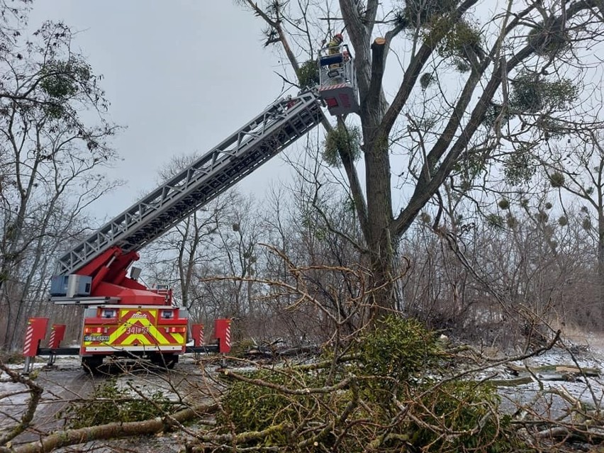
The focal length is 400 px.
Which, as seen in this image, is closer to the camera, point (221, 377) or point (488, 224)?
point (221, 377)

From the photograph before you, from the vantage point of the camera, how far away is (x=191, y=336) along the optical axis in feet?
33.3

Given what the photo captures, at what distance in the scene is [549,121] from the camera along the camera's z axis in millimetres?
5543

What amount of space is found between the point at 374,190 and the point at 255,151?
252 centimetres

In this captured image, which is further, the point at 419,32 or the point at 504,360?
the point at 419,32

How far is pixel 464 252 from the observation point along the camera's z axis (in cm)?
898

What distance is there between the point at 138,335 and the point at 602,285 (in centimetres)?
1763

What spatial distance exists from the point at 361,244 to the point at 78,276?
578 centimetres

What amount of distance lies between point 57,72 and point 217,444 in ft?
23.8

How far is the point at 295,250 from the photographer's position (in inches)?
532

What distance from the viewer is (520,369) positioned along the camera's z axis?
255 inches

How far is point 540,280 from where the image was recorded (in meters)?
10.8

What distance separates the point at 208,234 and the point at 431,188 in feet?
56.6

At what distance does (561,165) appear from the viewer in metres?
5.59

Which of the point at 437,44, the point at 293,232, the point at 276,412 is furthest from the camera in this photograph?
the point at 293,232

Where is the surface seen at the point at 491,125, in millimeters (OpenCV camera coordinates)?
(3136, -1676, 6676)

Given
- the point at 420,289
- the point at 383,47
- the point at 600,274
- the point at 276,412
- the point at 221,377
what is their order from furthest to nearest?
the point at 600,274
the point at 420,289
the point at 383,47
the point at 221,377
the point at 276,412

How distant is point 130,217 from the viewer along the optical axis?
26.6 ft

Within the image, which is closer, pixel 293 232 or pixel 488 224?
pixel 488 224

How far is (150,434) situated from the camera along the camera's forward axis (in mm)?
3361

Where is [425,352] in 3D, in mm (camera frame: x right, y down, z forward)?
(885, 903, 2889)

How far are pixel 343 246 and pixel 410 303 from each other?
1997 millimetres

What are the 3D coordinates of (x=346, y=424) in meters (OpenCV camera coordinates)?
(0.24, 1.08, 2.21)
